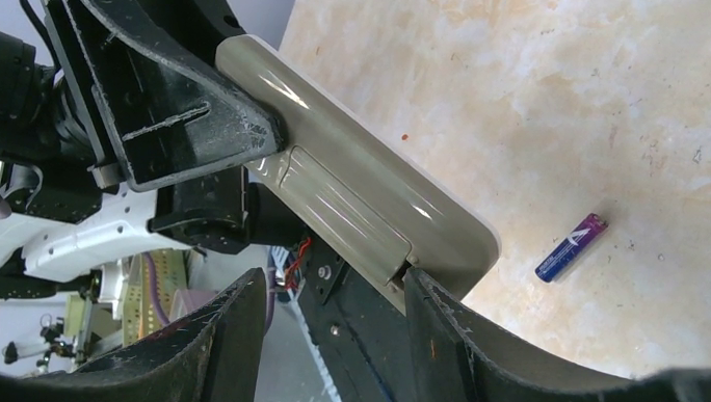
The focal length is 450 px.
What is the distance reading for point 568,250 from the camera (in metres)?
0.229

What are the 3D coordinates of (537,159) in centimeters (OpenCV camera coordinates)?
(10.5, -2.4, 26.1)

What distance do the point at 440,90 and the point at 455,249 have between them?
22.2 cm

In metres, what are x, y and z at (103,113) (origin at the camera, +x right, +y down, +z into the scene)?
(-0.106, -0.037, 0.188)

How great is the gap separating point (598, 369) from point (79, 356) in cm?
326.2

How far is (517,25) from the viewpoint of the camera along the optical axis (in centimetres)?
28.7

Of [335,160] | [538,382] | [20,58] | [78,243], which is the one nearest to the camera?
[538,382]

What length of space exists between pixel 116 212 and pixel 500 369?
414 mm

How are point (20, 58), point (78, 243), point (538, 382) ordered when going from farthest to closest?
1. point (78, 243)
2. point (20, 58)
3. point (538, 382)

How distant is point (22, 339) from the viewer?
9.977 feet

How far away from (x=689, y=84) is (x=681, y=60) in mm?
13

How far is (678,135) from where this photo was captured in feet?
0.665

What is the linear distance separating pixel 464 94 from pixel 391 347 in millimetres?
195

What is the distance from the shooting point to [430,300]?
11.2 cm

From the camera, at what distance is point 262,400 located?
0.510m

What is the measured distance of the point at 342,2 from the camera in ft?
1.592

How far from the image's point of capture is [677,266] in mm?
196

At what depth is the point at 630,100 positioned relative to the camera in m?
0.223

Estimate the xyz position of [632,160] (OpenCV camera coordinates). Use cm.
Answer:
(13.4, -1.9, 21.8)

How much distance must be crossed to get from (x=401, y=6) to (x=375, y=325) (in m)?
0.272

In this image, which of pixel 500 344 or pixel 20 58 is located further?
pixel 20 58

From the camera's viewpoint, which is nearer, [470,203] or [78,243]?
[470,203]

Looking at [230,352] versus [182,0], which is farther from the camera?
[182,0]
